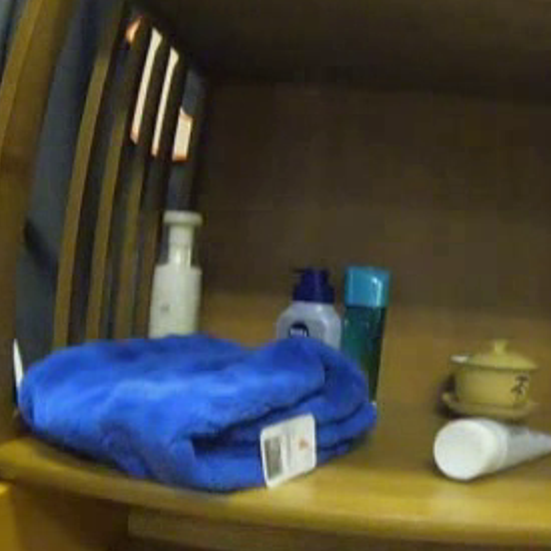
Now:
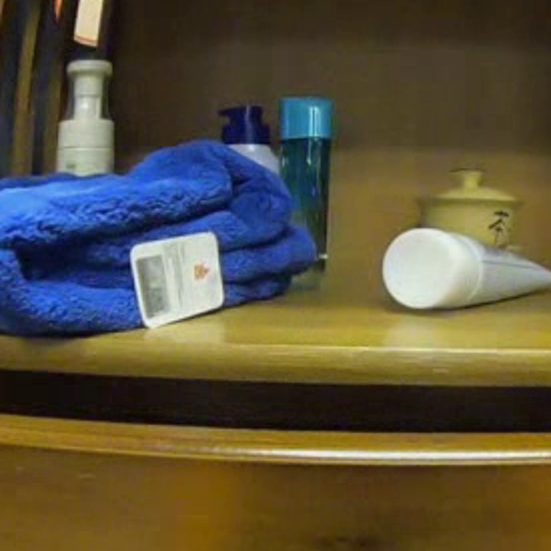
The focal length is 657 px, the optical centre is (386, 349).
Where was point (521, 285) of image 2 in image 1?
[536, 452]
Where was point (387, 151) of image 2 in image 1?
[430, 311]
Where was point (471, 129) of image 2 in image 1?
[502, 287]
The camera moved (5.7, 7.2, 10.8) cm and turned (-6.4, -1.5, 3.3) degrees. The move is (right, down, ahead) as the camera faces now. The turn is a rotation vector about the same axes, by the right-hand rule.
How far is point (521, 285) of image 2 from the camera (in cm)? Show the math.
Match in image 1: (536, 452)
Lens distortion: too large to triangulate
Depth ≈ 36.9 cm
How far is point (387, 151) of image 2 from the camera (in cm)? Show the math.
Match in image 1: (430, 311)
Lens distortion: too large to triangulate
Depth ≈ 57.0 cm
